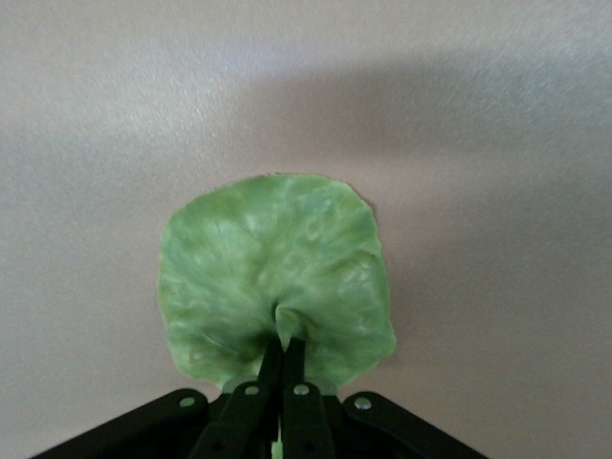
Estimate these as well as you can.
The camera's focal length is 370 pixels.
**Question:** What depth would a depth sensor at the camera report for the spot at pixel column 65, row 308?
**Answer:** 16.3 cm

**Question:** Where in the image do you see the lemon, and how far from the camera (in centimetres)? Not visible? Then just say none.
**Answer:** none

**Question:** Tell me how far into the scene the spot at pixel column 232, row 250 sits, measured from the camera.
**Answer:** 14.8 cm

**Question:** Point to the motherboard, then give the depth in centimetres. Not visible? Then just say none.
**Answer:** none

